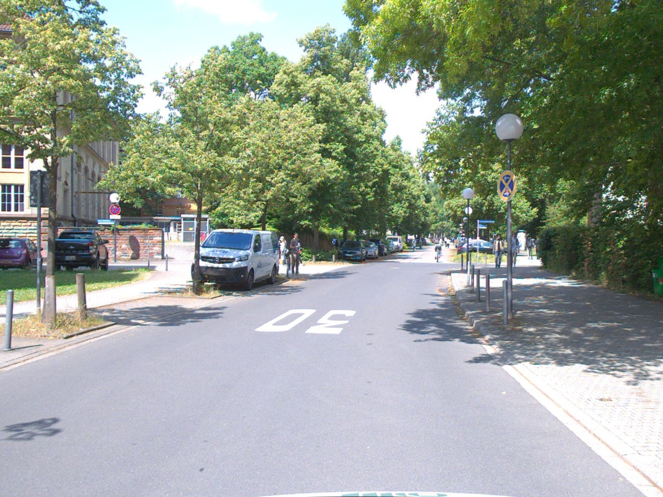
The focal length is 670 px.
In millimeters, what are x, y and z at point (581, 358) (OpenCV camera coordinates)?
(3294, 1373, 8678)

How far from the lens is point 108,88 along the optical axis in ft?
42.9

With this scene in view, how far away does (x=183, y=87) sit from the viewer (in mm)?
18666

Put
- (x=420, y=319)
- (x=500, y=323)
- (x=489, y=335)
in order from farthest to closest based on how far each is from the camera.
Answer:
(x=420, y=319) → (x=500, y=323) → (x=489, y=335)

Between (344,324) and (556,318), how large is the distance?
13.3 feet

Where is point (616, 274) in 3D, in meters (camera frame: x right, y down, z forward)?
(9.28, 0.82, 21.42)

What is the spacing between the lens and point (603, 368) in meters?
7.98

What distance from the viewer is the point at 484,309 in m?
14.5

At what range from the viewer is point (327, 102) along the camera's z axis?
41209mm

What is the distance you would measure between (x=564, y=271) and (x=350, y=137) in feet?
71.2

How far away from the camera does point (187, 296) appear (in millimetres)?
18628

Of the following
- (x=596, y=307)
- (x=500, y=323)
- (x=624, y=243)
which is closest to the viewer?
(x=500, y=323)

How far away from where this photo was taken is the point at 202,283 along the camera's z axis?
1969 centimetres

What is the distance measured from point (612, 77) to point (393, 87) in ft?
13.7

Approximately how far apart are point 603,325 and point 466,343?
298 cm

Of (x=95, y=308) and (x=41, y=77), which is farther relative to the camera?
(x=95, y=308)

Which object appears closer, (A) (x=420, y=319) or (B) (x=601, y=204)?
(A) (x=420, y=319)

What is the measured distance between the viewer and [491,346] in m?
10.1

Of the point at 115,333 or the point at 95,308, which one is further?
the point at 95,308

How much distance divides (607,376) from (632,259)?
13.2 m

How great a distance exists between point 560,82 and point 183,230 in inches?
2564

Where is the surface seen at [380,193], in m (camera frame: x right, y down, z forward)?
(3.96, -4.23, 54.04)

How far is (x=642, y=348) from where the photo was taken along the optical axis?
9279 millimetres
